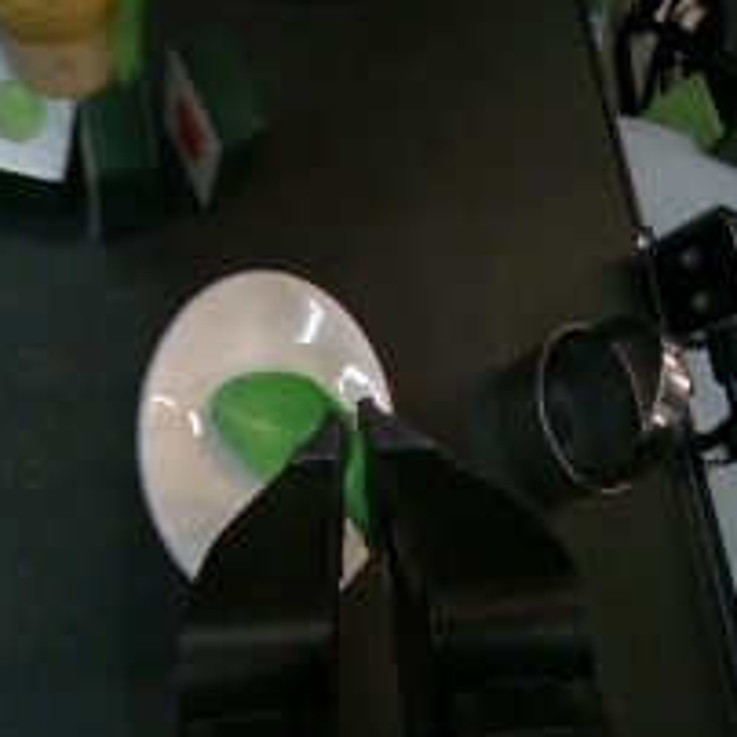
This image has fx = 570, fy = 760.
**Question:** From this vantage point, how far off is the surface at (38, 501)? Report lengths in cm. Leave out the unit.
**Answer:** 19

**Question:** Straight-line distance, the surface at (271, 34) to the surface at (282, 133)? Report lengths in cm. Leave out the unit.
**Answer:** 4

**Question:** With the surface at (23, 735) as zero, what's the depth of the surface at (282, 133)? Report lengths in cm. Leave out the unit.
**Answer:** 8

